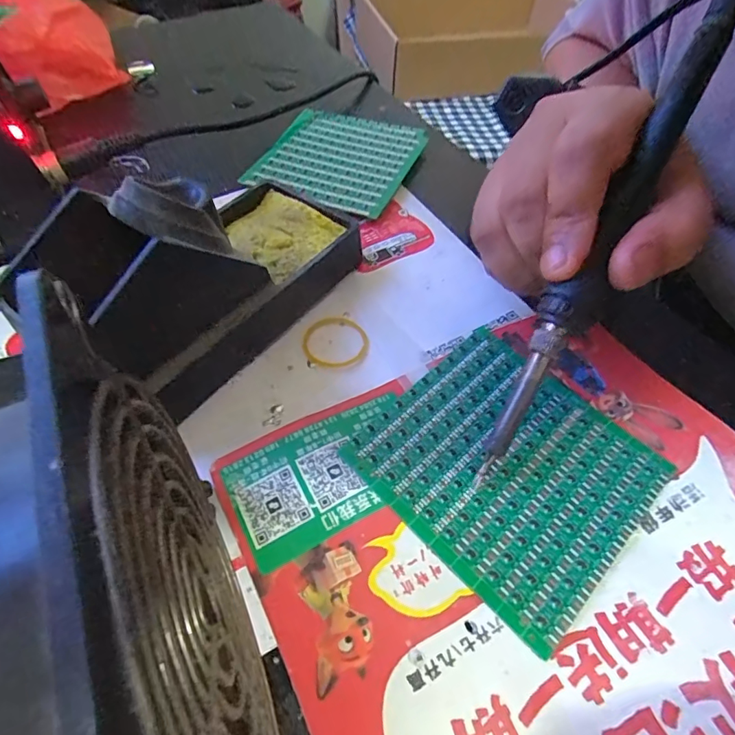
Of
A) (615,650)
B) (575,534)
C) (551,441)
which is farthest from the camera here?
(551,441)

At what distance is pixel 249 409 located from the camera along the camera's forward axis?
208 millimetres

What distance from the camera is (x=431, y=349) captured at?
0.230 m

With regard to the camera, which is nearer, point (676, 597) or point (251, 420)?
point (676, 597)

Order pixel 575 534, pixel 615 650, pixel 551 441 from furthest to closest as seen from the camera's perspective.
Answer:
pixel 551 441
pixel 575 534
pixel 615 650

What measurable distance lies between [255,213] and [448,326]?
12.6cm

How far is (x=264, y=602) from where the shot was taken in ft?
0.537

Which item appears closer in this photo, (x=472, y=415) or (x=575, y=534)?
(x=575, y=534)

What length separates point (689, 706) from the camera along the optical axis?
5.68 inches

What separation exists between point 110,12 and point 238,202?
1096 millimetres

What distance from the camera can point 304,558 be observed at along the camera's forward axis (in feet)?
0.558

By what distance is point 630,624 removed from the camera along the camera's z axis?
158 mm

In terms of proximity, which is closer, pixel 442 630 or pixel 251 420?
pixel 442 630

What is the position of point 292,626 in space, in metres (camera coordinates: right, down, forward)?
(-0.025, 0.088, 0.159)

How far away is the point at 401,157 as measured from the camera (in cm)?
31.6

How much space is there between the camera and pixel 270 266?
23.9cm

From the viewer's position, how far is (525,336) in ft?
0.751

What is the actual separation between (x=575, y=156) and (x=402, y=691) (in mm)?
182

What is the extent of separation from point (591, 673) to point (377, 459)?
9.9 cm

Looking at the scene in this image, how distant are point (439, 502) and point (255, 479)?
0.238ft

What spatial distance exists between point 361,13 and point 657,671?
38.57 inches

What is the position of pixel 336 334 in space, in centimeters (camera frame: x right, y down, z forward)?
(-1.6, -1.6, 23.5)

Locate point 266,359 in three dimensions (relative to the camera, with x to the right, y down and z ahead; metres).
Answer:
(-0.048, -0.004, 0.226)
